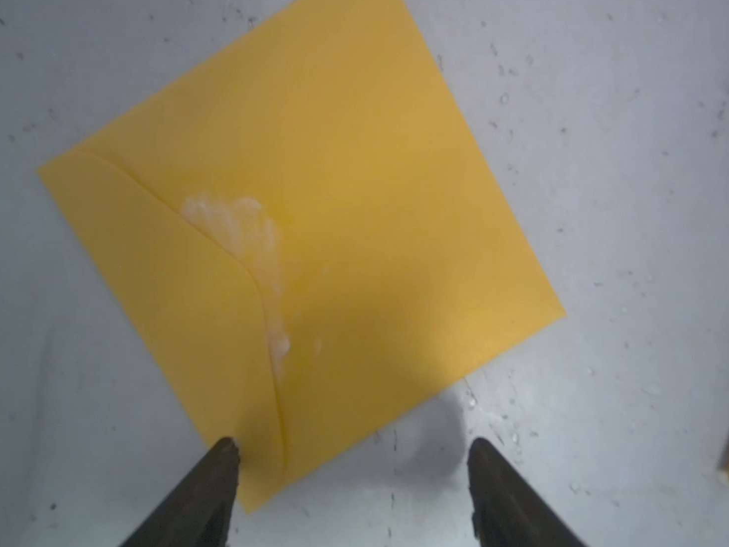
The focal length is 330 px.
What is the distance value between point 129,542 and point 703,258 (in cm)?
15.6

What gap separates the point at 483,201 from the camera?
0.319ft

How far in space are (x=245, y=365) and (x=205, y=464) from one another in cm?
2.5

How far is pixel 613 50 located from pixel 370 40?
69 mm

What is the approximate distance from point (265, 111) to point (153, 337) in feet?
0.23

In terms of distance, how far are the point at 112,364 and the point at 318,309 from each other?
6.3 centimetres

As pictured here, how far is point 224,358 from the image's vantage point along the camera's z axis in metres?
0.10

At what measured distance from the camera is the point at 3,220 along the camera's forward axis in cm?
9.4

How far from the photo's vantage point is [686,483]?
106mm

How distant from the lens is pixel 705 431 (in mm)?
105

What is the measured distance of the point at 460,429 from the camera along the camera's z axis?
10.3 cm

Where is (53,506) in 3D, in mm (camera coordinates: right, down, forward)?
(-95, 67, 101)

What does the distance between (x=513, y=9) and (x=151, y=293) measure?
0.420ft

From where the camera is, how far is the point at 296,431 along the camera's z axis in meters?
0.10

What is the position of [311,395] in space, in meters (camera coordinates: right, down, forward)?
(-0.016, 0.034, 0.101)

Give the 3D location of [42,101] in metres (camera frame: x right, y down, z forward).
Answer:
(-0.091, -0.046, 0.092)

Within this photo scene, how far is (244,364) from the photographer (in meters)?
0.10

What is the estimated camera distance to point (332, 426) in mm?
102
